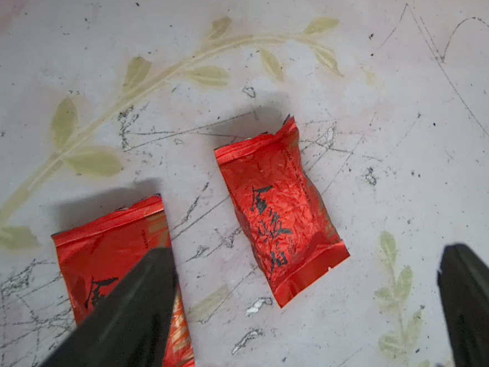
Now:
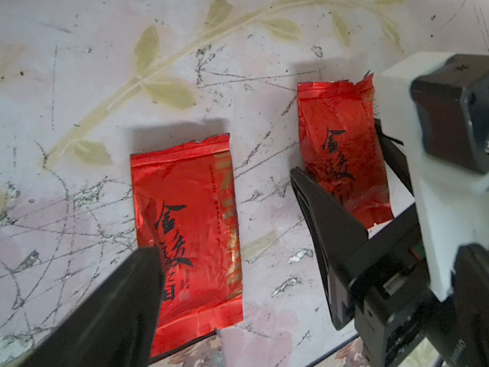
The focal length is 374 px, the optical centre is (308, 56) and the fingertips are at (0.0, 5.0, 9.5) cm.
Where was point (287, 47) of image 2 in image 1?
[216, 93]
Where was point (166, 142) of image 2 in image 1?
[94, 213]
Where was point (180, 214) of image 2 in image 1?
[112, 287]
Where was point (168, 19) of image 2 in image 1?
[83, 88]
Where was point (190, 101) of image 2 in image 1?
[117, 166]
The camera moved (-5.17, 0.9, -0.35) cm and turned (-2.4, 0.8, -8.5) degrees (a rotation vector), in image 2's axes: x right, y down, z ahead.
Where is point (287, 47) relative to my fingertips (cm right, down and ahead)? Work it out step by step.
Same point in image 1: (216, 93)
Lens distortion: small
Without the rotation = (216, 93) rotated by (2.4, -0.8, 8.5) degrees = (207, 63)
Parallax in x = 207 − 287 = -80 px
Pixels from centre = 207 − 308 = -101 px
Depth = (focal length × move right − pixels from centre × move ahead) ÷ parallax = (374 × (-5.17) − (-101) × (-0.35)) ÷ (-80) = (-1933.58 − 35.35) ÷ (-80) = -1968.93 ÷ (-80) = 24.6 cm
Right of the camera = (x − centre x) × depth ÷ focal length = (287 − 308) × 24.6 ÷ 374 = -1.4 cm
Down from the camera = (y − centre y) × depth ÷ focal length = (47 − 56) × 24.6 ÷ 374 = -0.6 cm
From the fingertips = (right, down, depth) − fingertips = (-1.4, -0.6, 24.6) − (0.0, 5.0, 9.5) = (-1.4, -5.6, 15.1) cm
Would the fingertips close on that exact spot? no
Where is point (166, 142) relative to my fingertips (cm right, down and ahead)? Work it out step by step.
Same point in image 1: (94, 213)
Lens distortion: small
Without the rotation = (94, 213) rotated by (2.4, -0.8, 8.5) degrees = (71, 163)
Parallax in x = 71 − 166 = -95 px
Pixels from centre = 71 − 308 = -237 px
Depth = (focal length × move right − pixels from centre × move ahead) ÷ parallax = (374 × (-5.17) − (-237) × (-0.35)) ÷ (-95) = (-1933.58 − 82.95) ÷ (-95) = -2016.53 ÷ (-95) = 21.2 cm
Right of the camera ≈ -8.0 cm
Down from the camera ≈ 4.6 cm
From the fingertips = (right, down, depth) − fingertips = (-8.0, 4.6, 21.2) − (0.0, 5.0, 9.5) = (-8.0, -0.4, 11.7) cm
Would the fingertips close on that exact spot? no
